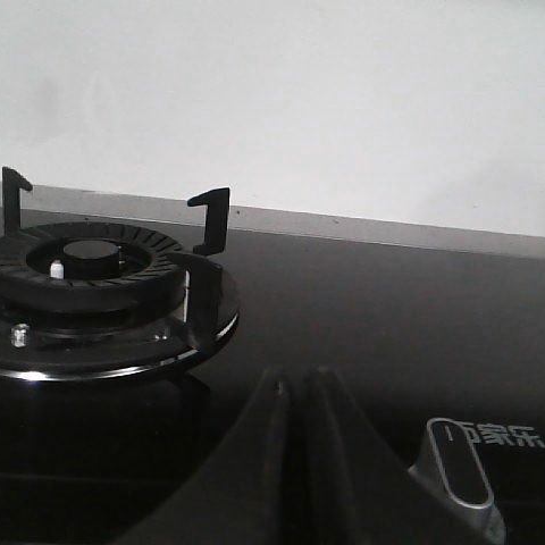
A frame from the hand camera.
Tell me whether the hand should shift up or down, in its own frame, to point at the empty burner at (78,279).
down
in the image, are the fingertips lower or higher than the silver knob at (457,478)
higher
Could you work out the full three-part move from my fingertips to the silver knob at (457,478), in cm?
right: 5.1 centimeters, down: 5.9 centimeters, forward: 4.5 centimeters
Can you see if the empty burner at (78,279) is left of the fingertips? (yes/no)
yes
